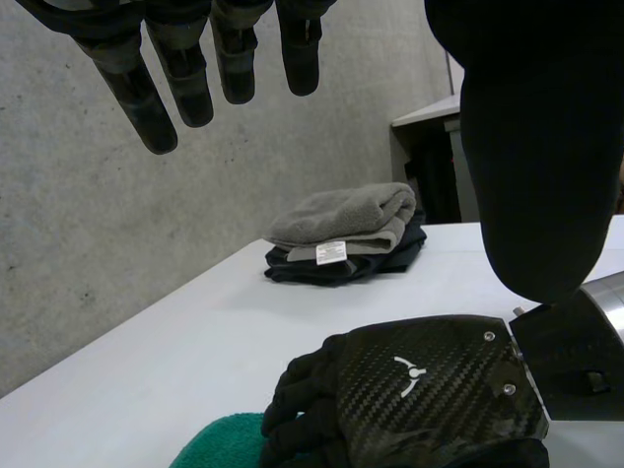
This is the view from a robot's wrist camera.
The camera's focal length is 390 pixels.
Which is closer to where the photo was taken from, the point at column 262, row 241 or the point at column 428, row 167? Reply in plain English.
The point at column 262, row 241, by the look of it.
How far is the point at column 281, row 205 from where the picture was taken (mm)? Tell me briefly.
Approximately 1092 millimeters.
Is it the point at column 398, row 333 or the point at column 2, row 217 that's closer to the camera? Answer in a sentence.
The closer one is the point at column 398, row 333.
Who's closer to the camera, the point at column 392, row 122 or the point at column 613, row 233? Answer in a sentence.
It looks like the point at column 613, row 233 is nearer.
